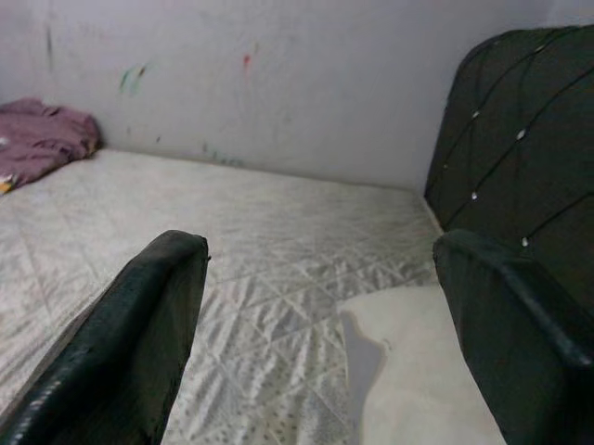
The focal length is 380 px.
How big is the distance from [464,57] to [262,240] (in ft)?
2.808

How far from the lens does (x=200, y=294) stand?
0.325 feet

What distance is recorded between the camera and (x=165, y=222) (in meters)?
0.975

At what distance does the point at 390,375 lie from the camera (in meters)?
0.456

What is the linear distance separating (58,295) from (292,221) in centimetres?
57.7

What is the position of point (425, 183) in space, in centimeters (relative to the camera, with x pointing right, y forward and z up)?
(45.0, 132.5, 12.9)

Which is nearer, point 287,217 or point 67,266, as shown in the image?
point 67,266

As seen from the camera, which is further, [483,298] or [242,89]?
[242,89]

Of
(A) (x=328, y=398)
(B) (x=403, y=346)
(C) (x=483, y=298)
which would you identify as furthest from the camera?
(A) (x=328, y=398)

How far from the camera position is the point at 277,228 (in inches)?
39.65

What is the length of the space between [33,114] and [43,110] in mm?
33

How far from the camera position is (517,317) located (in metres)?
0.068

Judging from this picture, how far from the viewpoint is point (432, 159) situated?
1.290 m

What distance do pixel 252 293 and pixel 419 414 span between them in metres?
0.429

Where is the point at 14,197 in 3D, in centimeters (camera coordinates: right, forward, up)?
(-76.9, 102.1, 6.0)

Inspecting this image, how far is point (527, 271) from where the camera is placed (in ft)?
0.241

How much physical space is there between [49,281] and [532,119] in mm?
980

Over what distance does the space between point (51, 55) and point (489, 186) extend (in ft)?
4.923

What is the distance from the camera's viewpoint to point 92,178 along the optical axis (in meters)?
1.179

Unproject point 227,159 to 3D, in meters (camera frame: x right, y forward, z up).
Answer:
(-0.261, 1.412, 0.224)

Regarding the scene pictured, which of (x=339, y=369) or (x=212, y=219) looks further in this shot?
(x=212, y=219)

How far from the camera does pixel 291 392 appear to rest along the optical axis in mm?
563

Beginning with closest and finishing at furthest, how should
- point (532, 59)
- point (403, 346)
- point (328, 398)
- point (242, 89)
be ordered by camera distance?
point (403, 346)
point (328, 398)
point (532, 59)
point (242, 89)
